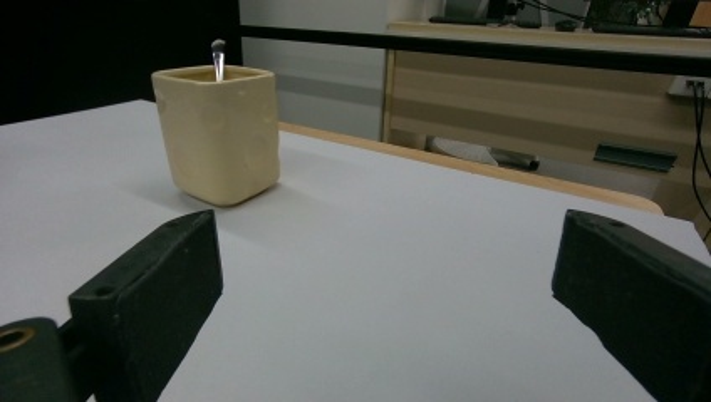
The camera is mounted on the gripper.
(1) How much more remote from the camera is the spot at (532, 17) than the spot at (574, 52) (meters)?
Solution: Close to 0.85 meters.
(2) Please compute the straight-line distance between the spot at (428, 133) and the spot at (415, 62). Give it in meters.
Solution: About 0.29 meters apart.
(3) Let me know the depth of the spot at (415, 62). Give it in meters.
Solution: It's roughly 1.43 meters from the lens.
(4) If I'm looking through this camera, how far away is the spot at (428, 133) (meters)?
Solution: Around 1.53 meters.
